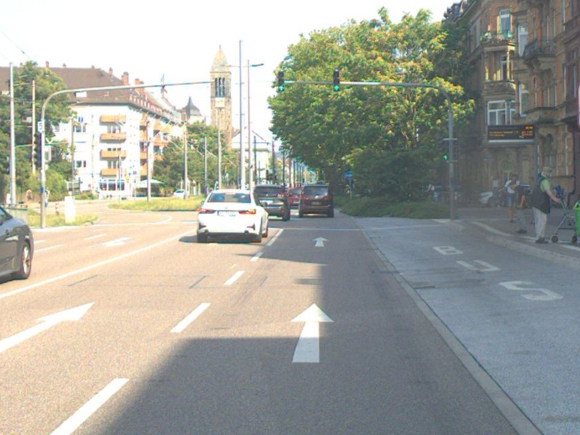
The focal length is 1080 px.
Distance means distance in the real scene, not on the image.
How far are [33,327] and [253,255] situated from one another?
13.0 metres

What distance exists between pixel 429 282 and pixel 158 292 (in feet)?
14.3

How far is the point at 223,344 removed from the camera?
426 inches

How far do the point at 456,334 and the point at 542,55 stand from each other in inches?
1977

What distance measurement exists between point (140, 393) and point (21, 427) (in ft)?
4.47

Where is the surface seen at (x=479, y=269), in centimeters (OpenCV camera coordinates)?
(345, 90, 1950)

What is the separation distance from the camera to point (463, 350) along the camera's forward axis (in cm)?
1045

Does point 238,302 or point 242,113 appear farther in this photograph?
point 242,113

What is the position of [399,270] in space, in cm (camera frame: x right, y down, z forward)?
(214, 97, 2096)

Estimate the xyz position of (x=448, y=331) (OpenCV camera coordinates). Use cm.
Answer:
(174, 119, 1181)

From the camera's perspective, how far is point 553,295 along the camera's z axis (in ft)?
47.1

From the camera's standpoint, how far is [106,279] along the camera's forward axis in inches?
741

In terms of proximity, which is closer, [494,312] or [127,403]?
[127,403]

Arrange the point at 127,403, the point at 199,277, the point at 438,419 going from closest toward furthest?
the point at 438,419, the point at 127,403, the point at 199,277

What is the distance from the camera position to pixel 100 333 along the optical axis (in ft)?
38.4

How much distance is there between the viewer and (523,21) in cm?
6746

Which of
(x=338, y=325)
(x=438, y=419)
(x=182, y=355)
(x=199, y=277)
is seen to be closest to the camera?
(x=438, y=419)

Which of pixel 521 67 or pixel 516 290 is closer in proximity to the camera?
pixel 516 290

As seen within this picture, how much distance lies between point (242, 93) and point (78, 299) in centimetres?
5097

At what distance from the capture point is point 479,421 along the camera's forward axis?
721cm

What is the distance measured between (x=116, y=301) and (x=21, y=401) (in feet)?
23.5

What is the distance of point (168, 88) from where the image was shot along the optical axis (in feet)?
146

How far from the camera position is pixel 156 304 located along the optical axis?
1477 cm
